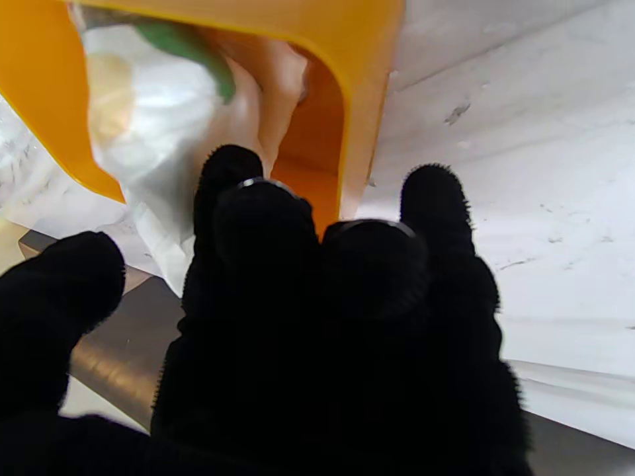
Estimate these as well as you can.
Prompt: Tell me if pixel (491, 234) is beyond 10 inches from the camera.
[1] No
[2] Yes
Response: [1]

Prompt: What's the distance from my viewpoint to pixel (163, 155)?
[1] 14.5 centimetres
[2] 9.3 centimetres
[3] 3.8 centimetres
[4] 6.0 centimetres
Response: [2]

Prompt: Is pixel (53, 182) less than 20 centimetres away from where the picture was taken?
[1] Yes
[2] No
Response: [2]

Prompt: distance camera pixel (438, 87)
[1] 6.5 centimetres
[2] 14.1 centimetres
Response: [2]

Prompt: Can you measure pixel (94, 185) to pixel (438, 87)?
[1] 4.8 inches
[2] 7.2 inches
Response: [2]

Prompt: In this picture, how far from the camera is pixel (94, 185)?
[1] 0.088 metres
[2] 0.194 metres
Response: [2]

